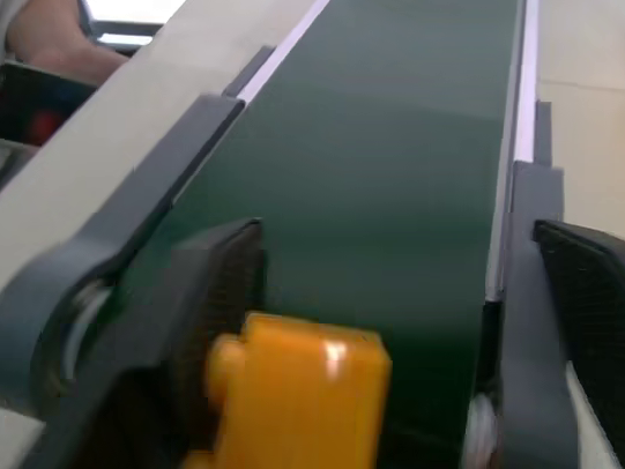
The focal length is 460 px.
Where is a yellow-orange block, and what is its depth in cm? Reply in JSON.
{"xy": [294, 385], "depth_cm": 6.5}
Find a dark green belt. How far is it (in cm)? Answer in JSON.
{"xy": [391, 148], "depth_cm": 13.2}
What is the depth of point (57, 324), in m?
0.09
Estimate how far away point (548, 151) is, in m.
0.14
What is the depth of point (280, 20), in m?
0.32
